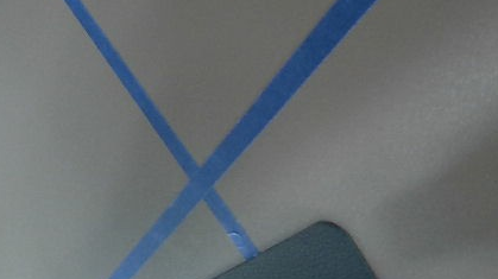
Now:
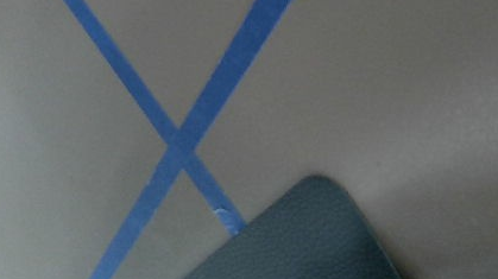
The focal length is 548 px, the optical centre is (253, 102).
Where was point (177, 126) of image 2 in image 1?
[199, 165]
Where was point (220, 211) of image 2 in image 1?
[233, 235]
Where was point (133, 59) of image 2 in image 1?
[162, 107]
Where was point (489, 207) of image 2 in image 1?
[442, 254]
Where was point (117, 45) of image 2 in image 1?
[147, 93]
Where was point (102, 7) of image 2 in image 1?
[135, 61]
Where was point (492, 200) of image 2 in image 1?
[445, 249]
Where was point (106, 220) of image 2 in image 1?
[128, 231]
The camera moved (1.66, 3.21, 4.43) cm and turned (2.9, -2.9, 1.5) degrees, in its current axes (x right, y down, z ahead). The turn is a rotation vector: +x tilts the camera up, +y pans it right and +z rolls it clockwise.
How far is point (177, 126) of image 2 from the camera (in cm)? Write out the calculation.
In image 1: (199, 165)
Lens distortion: small
Without the rotation = (199, 165) rotated by (-2.9, 2.9, -1.5) degrees = (229, 194)
Shift in y = 194 - 126 = 68 px
Pixels from centre = 194 - 102 = 92 px
Depth = (focal length · move down - pixels from centre · move ahead) / shift = (548 · 3.21 - 92 · 4.43) / 68 = (1759.08 - 407.56) / 68 = 1351.52 / 68 = 19.9 cm
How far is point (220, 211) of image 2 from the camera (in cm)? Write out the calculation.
In image 1: (233, 235)
Lens distortion: small
Without the rotation = (233, 235) rotated by (-2.9, 2.9, -1.5) degrees = (265, 265)
Shift in y = 265 - 211 = 54 px
Pixels from centre = 265 - 102 = 163 px
Depth = (focal length · move down - pixels from centre · move ahead) / shift = (548 · 3.21 - 163 · 4.43) / 54 = (1759.08 - 722.09) / 54 = 1036.99 / 54 = 19.2 cm
